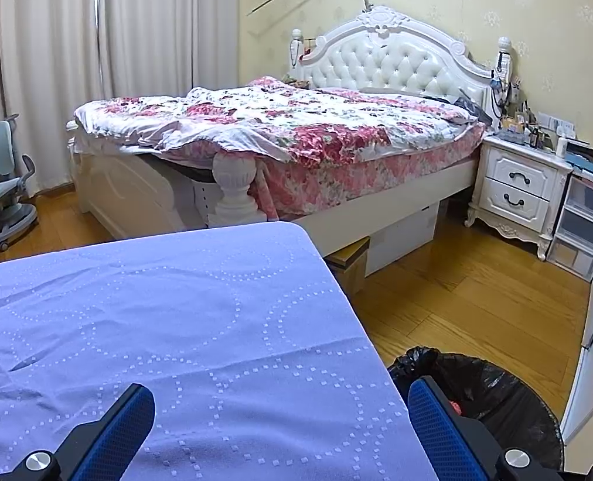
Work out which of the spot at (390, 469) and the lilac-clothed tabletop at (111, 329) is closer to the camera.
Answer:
The spot at (390, 469).
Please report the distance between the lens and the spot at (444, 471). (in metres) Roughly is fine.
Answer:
0.08 metres.
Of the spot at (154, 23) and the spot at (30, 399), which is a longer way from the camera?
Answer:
The spot at (154, 23).
